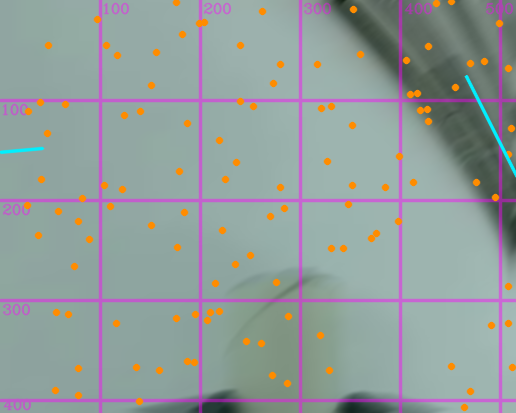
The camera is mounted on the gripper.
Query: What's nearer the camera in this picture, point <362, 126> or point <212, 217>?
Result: point <212, 217>
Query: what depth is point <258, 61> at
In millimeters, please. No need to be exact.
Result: 458
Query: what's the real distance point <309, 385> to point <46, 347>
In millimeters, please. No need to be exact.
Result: 169
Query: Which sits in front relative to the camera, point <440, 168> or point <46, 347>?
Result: point <46, 347>
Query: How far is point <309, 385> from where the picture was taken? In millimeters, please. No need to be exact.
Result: 93
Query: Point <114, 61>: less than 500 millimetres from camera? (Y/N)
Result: Y.
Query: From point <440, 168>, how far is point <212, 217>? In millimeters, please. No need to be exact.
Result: 1076
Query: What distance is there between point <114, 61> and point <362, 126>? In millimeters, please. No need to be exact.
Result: 510
